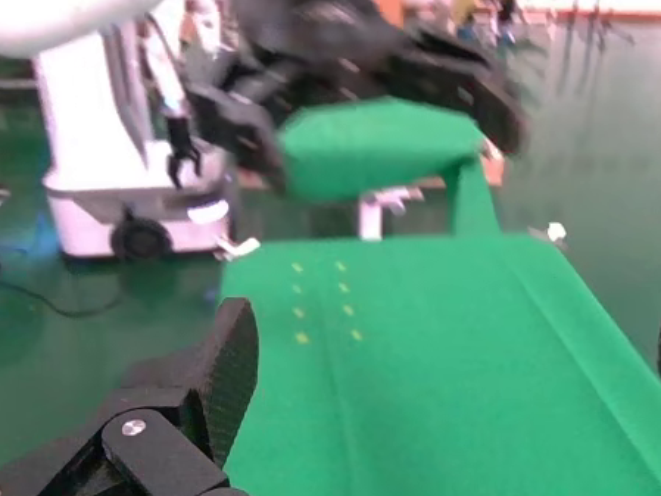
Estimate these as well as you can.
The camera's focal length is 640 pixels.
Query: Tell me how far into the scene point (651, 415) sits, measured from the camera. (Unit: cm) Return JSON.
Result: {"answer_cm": 74.1}
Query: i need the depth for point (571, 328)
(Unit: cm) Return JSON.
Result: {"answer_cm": 90.4}
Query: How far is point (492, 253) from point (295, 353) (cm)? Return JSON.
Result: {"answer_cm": 40.8}
